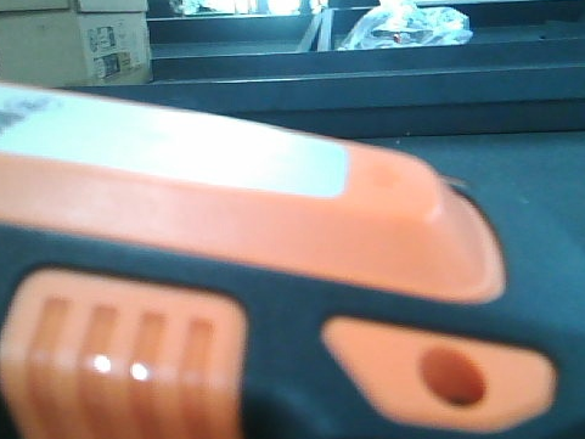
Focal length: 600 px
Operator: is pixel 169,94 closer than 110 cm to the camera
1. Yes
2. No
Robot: 1
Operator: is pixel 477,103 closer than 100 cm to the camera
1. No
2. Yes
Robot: 2
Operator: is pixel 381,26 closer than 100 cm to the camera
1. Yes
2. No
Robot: 2
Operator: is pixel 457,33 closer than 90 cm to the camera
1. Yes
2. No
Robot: 2
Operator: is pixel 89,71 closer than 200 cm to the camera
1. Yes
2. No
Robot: 1
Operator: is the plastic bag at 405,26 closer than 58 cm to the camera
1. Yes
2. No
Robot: 2
